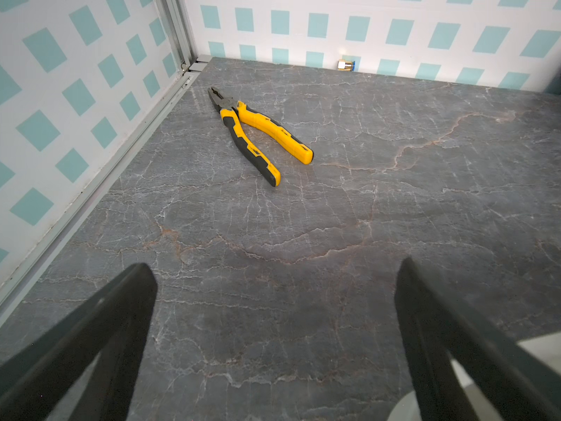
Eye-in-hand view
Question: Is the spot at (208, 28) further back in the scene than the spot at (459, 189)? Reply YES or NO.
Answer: YES

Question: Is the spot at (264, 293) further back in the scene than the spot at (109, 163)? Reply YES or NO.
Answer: NO

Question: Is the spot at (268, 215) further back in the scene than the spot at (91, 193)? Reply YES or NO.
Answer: NO

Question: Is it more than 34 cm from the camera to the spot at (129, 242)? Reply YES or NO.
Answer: NO

